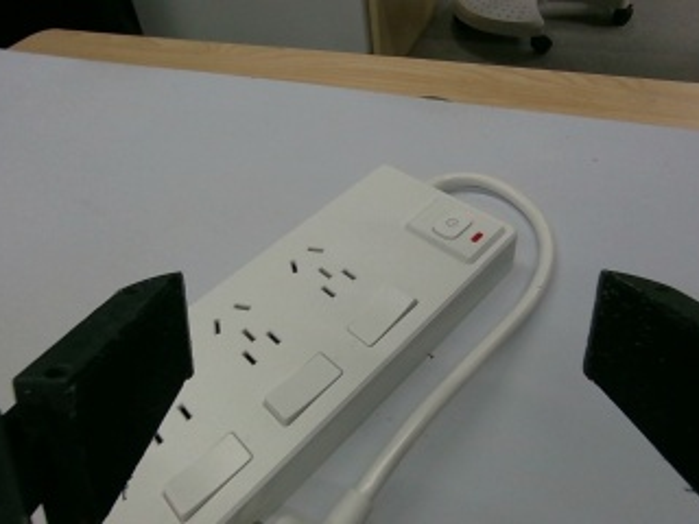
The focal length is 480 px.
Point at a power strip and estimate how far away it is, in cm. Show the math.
Position in the image: (326, 319)
Edges: (219, 286), (360, 423)
Size in pixels = sqrt((360 - 219)^2 + (423 - 286)^2) = 197 px
Physical size: about 8.8 cm
Depth = focal length * physical size / size in pixels = 480 * 8.8 / 197 = 21.4 cm
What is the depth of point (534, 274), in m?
0.224
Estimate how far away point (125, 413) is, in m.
0.071
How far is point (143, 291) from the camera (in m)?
0.083
